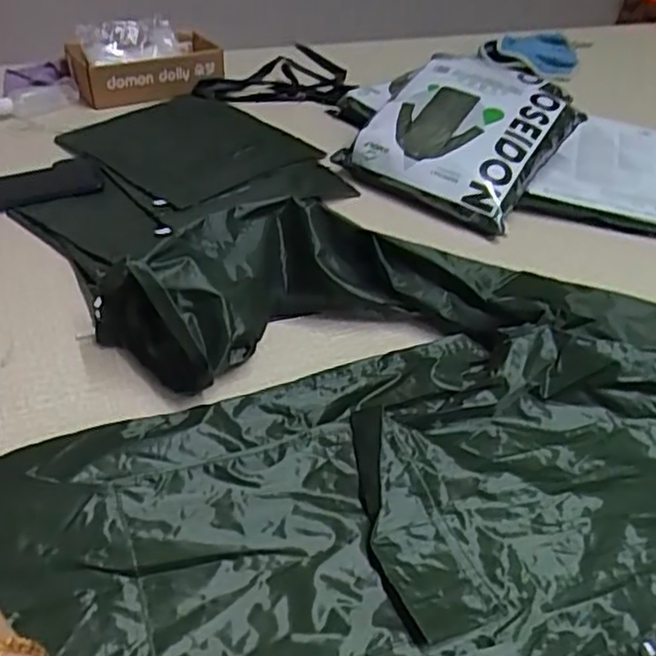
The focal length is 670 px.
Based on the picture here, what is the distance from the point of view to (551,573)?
49.2 cm

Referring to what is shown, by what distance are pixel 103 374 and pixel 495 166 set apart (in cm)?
59.1

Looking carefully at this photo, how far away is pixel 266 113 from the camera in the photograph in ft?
3.679

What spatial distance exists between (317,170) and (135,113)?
0.322 meters

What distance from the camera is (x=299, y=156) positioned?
97.4 cm

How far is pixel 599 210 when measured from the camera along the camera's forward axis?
37.59 inches

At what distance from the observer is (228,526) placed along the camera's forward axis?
49.1 centimetres

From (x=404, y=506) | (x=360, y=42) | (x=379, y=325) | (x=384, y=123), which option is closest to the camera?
(x=404, y=506)

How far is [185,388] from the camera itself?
586 mm

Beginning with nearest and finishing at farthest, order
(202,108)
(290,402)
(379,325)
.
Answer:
(290,402)
(379,325)
(202,108)

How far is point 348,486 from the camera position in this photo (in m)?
0.536

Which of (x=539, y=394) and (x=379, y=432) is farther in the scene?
(x=539, y=394)

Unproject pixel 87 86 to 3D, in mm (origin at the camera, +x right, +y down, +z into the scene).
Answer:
(-346, -347, 965)

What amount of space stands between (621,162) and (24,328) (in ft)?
3.114

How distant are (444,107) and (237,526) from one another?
2.406ft

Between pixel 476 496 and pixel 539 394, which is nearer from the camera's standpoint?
pixel 476 496

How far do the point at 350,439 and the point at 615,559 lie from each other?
22.0cm

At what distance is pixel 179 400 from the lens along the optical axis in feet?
1.906

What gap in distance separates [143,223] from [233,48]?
2.239 feet

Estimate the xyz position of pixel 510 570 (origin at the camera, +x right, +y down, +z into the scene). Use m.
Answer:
(0.133, 0.177, 0.491)

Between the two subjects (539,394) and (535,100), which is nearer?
(539,394)

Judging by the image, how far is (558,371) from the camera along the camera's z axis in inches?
24.66

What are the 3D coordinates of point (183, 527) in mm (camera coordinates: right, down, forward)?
(-103, 143, 481)
